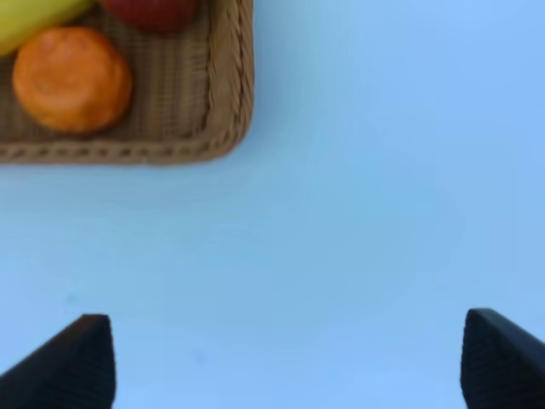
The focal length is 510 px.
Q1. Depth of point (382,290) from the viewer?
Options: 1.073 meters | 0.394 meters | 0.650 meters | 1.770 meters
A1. 0.394 meters

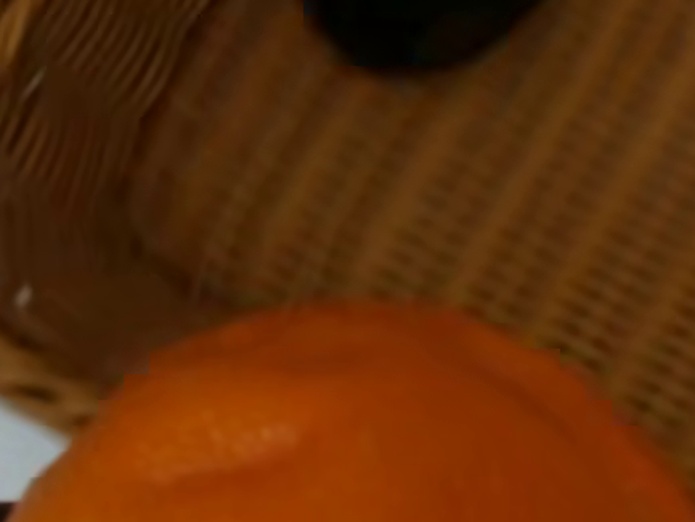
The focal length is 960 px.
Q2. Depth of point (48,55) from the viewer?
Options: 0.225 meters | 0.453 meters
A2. 0.225 meters

